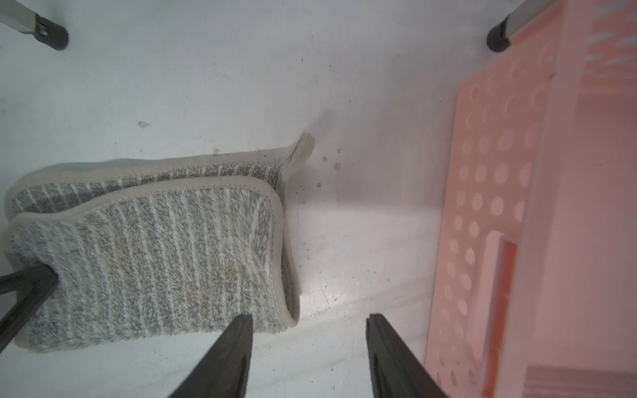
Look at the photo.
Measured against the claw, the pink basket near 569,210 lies right.
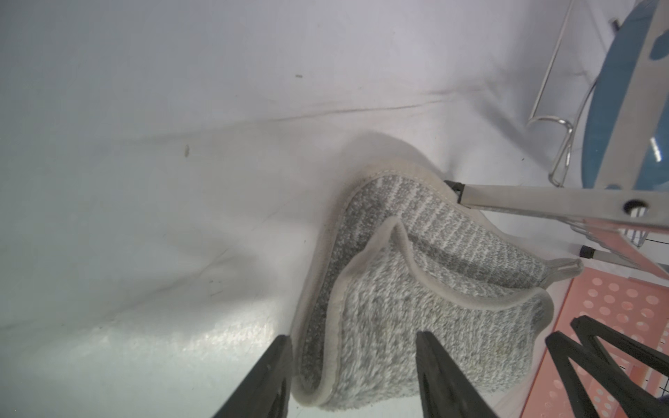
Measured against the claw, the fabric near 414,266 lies right.
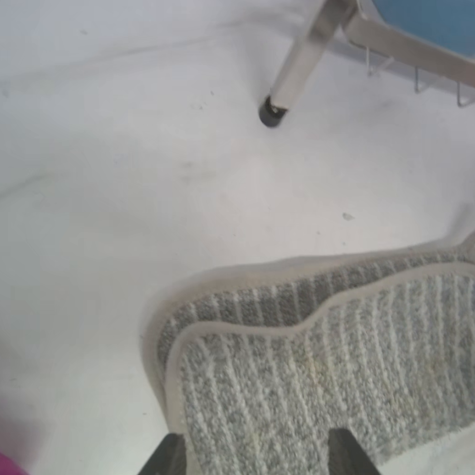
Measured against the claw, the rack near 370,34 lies right.
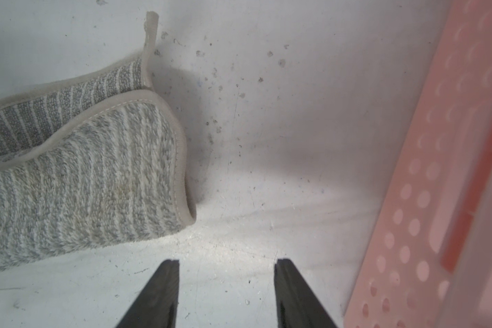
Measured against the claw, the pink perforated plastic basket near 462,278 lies right.
